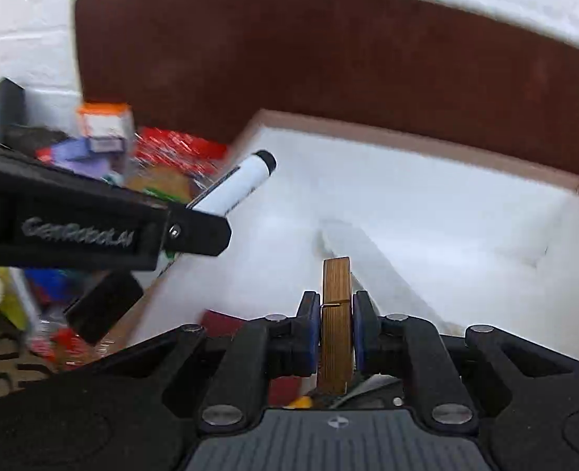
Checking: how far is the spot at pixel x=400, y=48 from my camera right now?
0.276 metres.

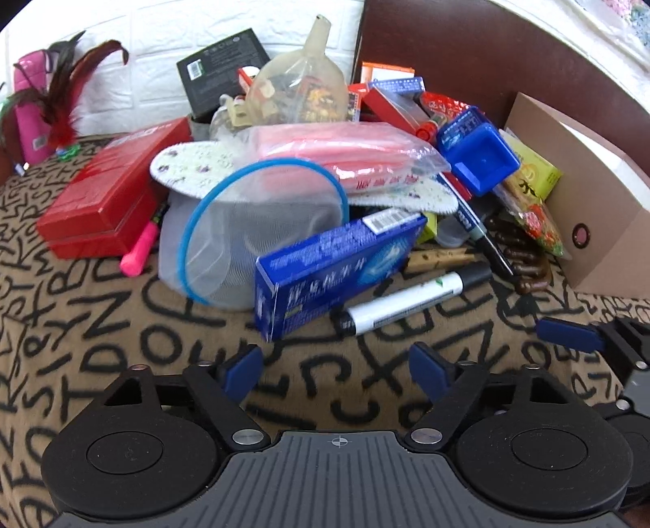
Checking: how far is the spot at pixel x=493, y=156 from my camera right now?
0.215 metres.

